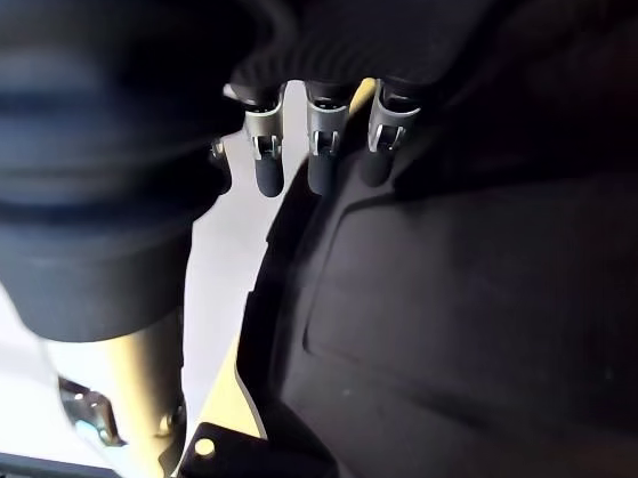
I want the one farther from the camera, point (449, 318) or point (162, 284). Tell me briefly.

Between point (449, 318) and point (162, 284), the more distant from the lens is point (449, 318).

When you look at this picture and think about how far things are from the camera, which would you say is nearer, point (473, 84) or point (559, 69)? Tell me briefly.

Of point (473, 84) and point (559, 69), the camera is closer to point (559, 69).

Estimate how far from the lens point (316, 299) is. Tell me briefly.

Point (316, 299) has a depth from the camera of 17.8 cm.

